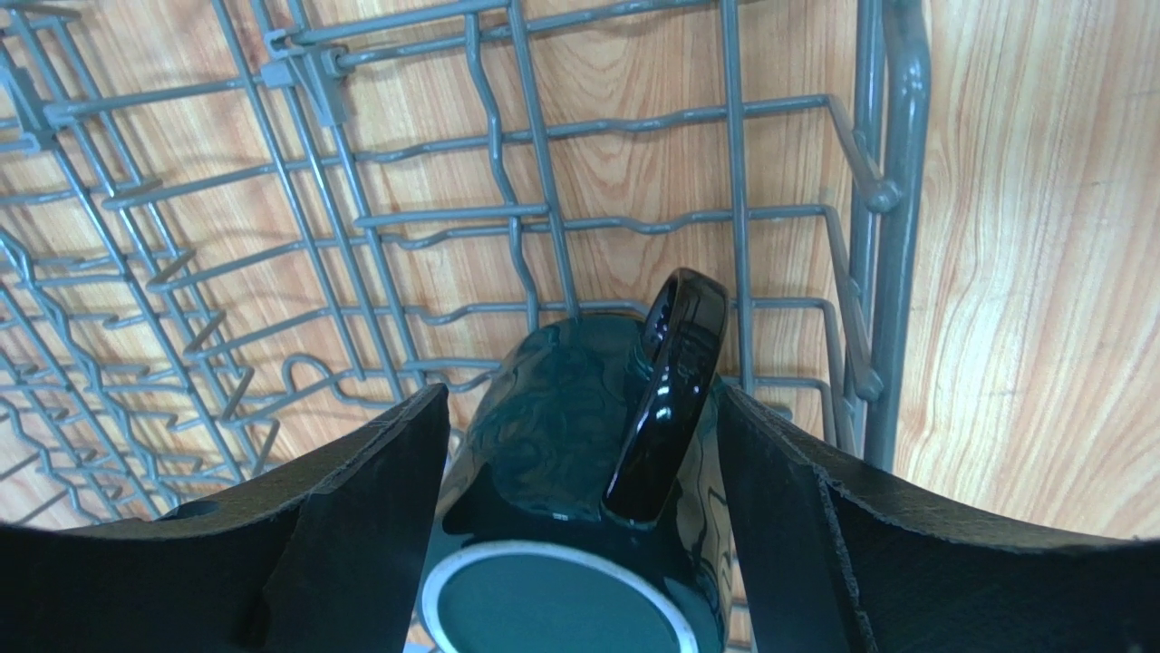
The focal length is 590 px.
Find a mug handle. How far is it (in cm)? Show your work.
Location: (682, 338)
Edge pixels: (631, 522), (700, 273)
Apparent span = √((700 - 631)² + (522 - 273)²) = 258 px
True span ≈ 6.3 cm
Distance from the camera = focal length × true span / apparent span = 590 × 6.3 / 258 = 14.4 cm
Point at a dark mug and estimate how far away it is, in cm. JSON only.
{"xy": [577, 565], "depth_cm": 12.8}
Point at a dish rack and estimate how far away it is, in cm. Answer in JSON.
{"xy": [119, 479], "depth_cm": 35.1}
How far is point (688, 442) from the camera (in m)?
0.133
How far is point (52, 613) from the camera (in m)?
0.041
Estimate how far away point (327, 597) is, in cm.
7.7
